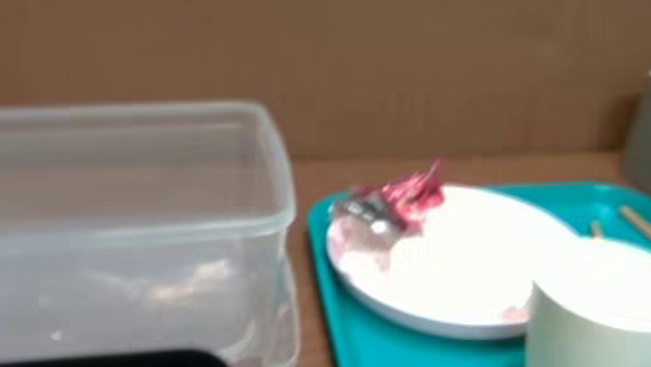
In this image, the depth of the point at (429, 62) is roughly 61.6 cm.
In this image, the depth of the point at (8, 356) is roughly 31.8 cm.
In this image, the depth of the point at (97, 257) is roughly 29.9 cm.
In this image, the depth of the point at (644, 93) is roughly 60.0 cm.
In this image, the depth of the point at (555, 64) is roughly 63.6 cm.
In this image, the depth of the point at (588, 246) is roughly 32.9 cm.
